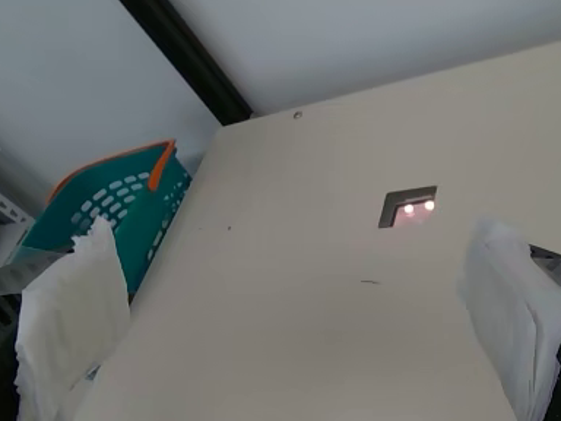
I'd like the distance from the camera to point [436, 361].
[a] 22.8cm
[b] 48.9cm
b
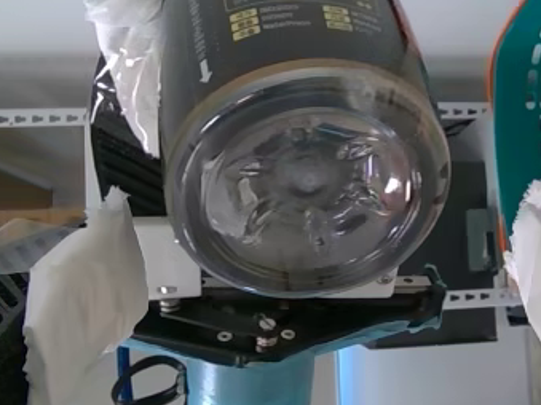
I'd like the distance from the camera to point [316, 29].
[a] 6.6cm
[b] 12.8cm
b
